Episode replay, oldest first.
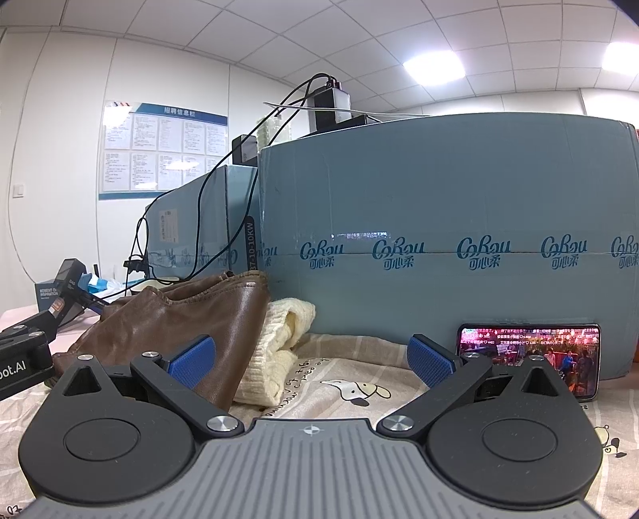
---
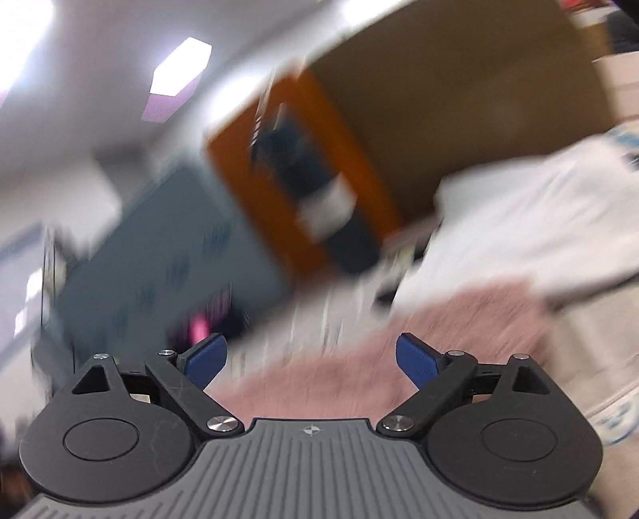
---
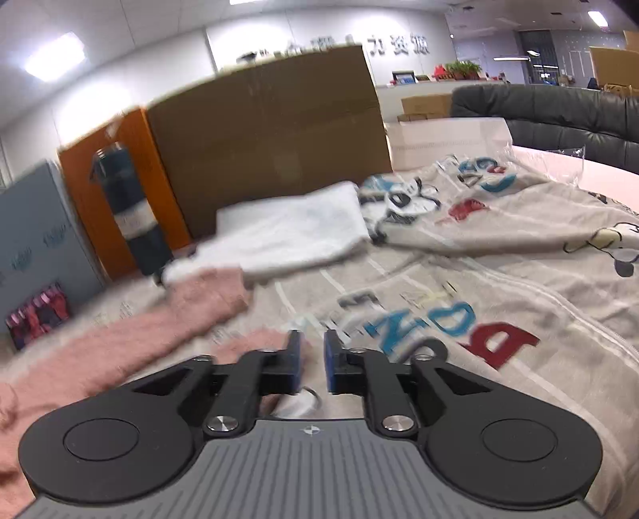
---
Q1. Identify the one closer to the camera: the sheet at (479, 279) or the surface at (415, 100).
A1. The sheet at (479, 279) is closest.

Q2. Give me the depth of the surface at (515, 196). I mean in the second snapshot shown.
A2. About 22.8 cm from the camera.

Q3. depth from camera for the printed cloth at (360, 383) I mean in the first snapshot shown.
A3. 26.3 cm or so.

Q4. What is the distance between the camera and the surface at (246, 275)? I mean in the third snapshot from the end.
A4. I'd estimate 30.9 cm.

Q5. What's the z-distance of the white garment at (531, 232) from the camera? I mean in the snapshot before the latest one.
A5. 18.1 cm, roughly.

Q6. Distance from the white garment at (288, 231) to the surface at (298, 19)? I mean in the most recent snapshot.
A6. It comes to 444.8 cm.

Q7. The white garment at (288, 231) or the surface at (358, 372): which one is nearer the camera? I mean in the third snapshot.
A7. The surface at (358, 372) is closest.

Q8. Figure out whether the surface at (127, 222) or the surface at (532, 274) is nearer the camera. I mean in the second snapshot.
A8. Pretty sure it's the surface at (532, 274).

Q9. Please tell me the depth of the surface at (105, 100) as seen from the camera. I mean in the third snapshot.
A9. It's 267.6 cm away.

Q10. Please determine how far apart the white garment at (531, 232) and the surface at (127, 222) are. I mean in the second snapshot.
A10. 50.9 cm or so.

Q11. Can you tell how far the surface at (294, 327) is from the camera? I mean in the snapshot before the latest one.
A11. Roughly 36.2 cm.

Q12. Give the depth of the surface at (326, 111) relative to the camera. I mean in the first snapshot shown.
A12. It's 37.9 cm away.

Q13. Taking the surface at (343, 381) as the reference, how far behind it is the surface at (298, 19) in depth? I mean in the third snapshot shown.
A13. It's 307.7 cm deeper.

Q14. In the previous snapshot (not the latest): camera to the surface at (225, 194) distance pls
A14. It's about 42.2 cm away.

